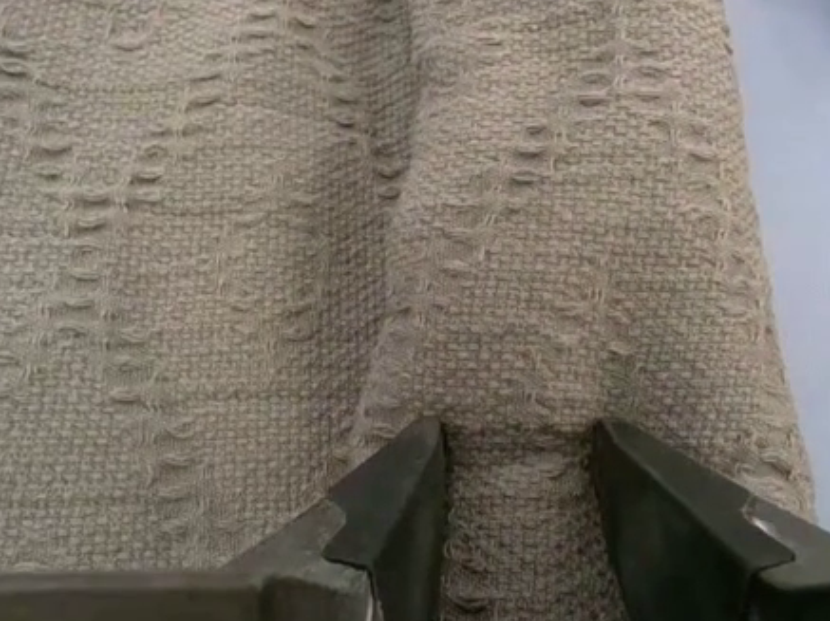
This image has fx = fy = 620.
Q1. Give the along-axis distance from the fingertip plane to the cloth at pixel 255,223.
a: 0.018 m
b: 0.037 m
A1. b

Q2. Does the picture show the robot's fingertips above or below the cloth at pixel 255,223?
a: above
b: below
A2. b

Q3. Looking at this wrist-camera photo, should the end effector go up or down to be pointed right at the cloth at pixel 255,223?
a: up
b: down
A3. a

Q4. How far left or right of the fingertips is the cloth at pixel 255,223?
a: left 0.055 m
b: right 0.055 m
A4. a

